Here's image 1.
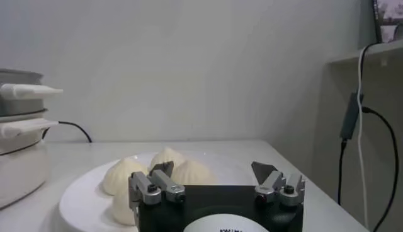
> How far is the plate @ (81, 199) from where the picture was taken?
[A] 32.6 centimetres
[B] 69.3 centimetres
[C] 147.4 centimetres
[A] 32.6 centimetres
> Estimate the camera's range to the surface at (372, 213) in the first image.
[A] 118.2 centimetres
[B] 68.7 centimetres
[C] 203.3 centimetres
[B] 68.7 centimetres
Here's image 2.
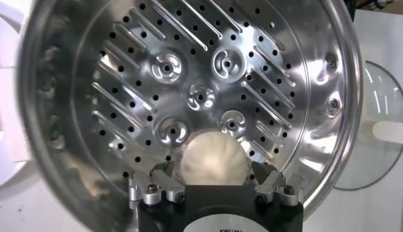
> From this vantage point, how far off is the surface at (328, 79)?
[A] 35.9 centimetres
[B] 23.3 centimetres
[B] 23.3 centimetres
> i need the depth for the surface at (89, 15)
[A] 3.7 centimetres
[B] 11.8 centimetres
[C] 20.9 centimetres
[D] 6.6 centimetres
[C] 20.9 centimetres
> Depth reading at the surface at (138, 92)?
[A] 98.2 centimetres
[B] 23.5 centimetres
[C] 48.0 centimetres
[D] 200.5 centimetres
[B] 23.5 centimetres
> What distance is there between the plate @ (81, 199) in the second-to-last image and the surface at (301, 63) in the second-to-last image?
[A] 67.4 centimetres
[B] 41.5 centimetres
[A] 67.4 centimetres
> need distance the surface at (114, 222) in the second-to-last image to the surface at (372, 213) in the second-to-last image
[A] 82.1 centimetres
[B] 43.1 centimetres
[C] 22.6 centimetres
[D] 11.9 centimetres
[A] 82.1 centimetres
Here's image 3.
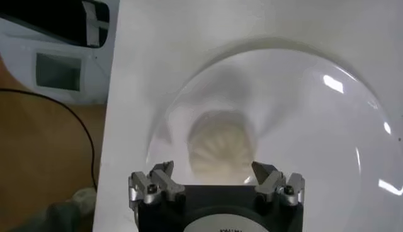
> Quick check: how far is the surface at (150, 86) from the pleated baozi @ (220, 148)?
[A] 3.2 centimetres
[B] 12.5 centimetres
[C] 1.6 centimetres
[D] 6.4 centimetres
[B] 12.5 centimetres
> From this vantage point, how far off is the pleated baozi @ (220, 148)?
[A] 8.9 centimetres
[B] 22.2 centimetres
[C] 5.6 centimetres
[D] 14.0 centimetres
[B] 22.2 centimetres
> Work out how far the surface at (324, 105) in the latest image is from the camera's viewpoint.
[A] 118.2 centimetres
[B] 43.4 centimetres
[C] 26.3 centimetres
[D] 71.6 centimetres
[C] 26.3 centimetres
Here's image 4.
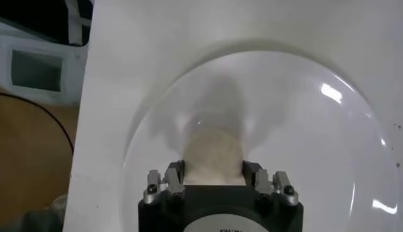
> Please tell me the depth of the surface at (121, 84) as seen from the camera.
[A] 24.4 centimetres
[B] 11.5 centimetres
[A] 24.4 centimetres
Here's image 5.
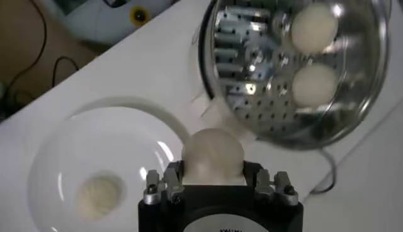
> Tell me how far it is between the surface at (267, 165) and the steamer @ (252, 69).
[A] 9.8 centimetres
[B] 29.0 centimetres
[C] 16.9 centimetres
[B] 29.0 centimetres
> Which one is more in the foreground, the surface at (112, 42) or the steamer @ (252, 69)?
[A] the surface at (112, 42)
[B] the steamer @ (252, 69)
[B] the steamer @ (252, 69)
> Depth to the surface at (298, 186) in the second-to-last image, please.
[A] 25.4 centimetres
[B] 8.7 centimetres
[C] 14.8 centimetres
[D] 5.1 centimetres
[A] 25.4 centimetres
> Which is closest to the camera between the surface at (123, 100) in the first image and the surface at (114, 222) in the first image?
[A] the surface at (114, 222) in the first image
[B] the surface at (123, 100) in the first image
[A] the surface at (114, 222) in the first image
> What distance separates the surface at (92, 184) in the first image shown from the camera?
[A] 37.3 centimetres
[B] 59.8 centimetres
[A] 37.3 centimetres
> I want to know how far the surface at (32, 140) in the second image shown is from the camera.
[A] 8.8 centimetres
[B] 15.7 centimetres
[B] 15.7 centimetres
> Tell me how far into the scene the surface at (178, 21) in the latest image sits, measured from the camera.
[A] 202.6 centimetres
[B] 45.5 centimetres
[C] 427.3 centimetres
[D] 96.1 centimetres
[B] 45.5 centimetres
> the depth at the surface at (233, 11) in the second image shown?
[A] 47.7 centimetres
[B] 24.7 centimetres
[B] 24.7 centimetres
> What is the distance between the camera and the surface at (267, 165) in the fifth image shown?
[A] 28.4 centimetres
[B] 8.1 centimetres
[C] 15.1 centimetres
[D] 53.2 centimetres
[D] 53.2 centimetres
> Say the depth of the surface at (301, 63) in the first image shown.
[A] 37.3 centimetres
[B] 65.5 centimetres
[B] 65.5 centimetres
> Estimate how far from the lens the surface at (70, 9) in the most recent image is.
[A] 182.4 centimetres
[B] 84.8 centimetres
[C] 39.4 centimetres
[B] 84.8 centimetres
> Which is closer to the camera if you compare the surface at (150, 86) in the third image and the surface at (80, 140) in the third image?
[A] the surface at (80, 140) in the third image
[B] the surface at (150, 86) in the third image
[B] the surface at (150, 86) in the third image
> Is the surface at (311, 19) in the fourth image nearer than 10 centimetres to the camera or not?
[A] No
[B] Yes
[A] No
